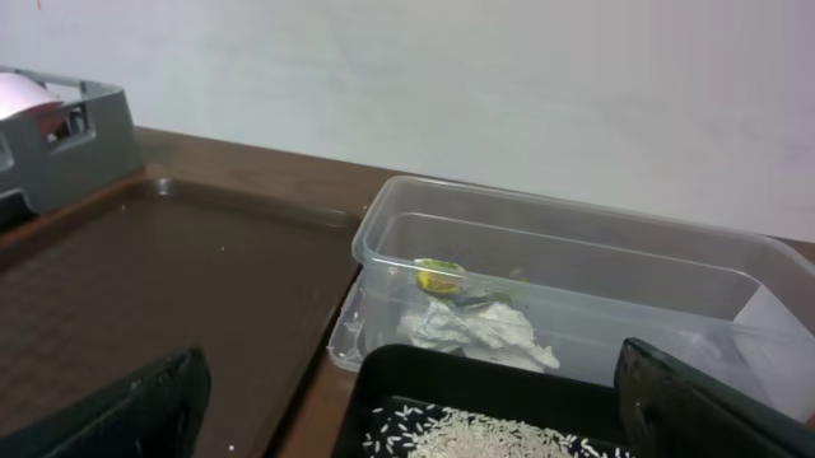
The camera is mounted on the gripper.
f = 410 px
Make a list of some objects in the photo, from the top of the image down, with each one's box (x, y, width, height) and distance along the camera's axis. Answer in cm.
- gray plastic basket: [0, 66, 143, 148], 48.5 cm
- clear plastic container: [329, 177, 486, 243], 34.5 cm
- brown serving tray: [0, 179, 359, 278], 36.6 cm

